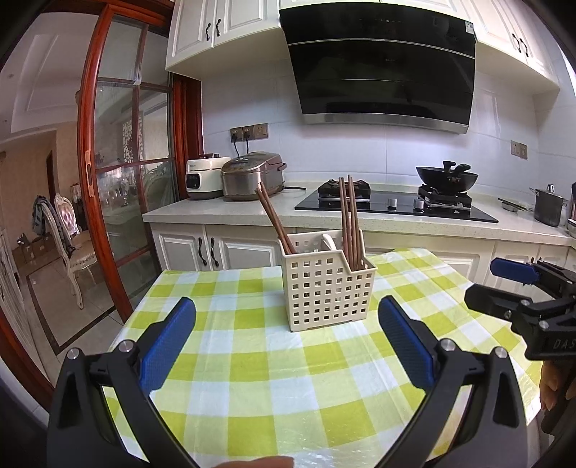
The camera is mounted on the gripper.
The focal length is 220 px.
[request] In this picture, how far from the camera is the spot at pixel <224, 115>?
[reply] 124 cm
[request] Distance from the spot at pixel <154, 255> to the spot at pixel <224, 115>?
[reply] 100 cm
[request] So how far away from us is the spot at pixel <406, 78> in this picture?
[reply] 71 cm
[request] How far away does the spot at pixel <158, 140> sit from the point where this was shot?
[reply] 115 cm
